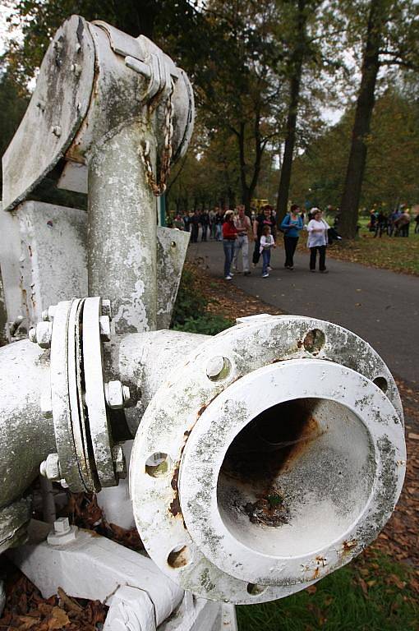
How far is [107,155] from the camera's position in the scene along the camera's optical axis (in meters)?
1.87

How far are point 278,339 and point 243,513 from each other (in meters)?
0.49

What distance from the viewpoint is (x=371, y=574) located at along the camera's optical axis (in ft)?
8.01

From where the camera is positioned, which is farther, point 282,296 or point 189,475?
point 282,296

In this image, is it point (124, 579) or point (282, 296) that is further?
point (282, 296)

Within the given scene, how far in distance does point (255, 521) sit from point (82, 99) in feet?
5.48

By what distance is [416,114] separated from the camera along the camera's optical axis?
18.1 metres

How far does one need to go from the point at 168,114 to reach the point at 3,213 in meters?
0.89

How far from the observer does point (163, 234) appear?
2.20 metres

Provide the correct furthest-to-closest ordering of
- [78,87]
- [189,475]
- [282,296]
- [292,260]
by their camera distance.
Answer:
[292,260]
[282,296]
[78,87]
[189,475]

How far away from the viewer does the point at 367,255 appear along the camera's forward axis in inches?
540

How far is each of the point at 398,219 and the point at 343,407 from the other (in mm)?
23965

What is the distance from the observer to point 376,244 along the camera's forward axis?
16.8 m

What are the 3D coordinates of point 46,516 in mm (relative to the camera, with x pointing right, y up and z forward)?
(-635, -783, 1712)

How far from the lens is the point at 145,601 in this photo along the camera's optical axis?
125 cm

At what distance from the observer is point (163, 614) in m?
1.30

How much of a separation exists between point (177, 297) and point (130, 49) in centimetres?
379

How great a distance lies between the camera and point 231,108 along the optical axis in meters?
10.7

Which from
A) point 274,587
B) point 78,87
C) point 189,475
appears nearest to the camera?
point 189,475

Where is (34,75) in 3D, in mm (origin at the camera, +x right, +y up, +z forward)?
(-3855, 5281, 9656)

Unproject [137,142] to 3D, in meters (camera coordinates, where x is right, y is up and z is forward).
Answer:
(-0.31, 0.75, 1.91)

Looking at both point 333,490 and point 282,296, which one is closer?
point 333,490

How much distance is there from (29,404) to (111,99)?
4.29 ft
